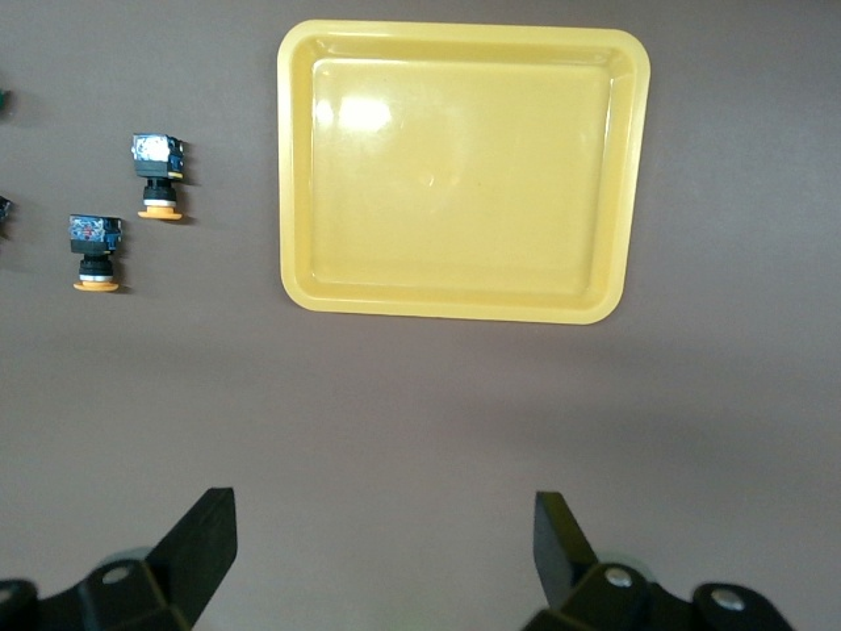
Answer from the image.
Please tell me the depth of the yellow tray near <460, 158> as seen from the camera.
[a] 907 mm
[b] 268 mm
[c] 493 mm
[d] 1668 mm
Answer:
c
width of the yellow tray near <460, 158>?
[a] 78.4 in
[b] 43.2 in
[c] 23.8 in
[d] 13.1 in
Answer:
d
